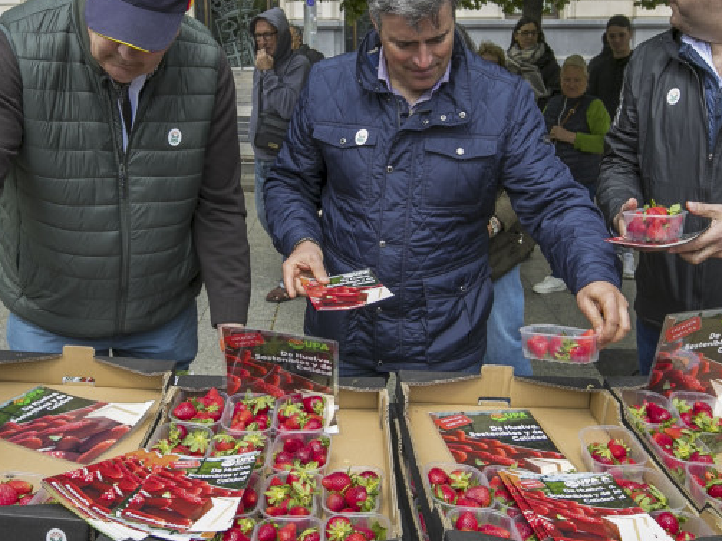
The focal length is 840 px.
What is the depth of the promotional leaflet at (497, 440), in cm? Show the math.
Endpoints: (430, 415), (564, 458)
Real size ≈ 33.4 cm
Apparent size = √((564 − 430)² + (458 − 415)²) = 141 px
Depth = focal length × real size / apparent size = 840 × 33.4 / 141 = 199.0 cm
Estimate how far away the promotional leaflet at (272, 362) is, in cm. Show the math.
Endpoints: (224, 359), (337, 364)
Real size ≈ 28.3 cm
Apparent size = √((337 − 224)² + (364 − 359)²) = 113 px
Depth = focal length × real size / apparent size = 840 × 28.3 / 113 = 210.4 cm
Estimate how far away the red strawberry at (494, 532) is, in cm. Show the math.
Endpoints: (478, 528), (512, 536)
Real size ≈ 6.4 cm
Apparent size = √((512 − 478)² + (536 − 528)²) = 35 px
Depth = focal length × real size / apparent size = 840 × 6.4 / 35 = 153.6 cm
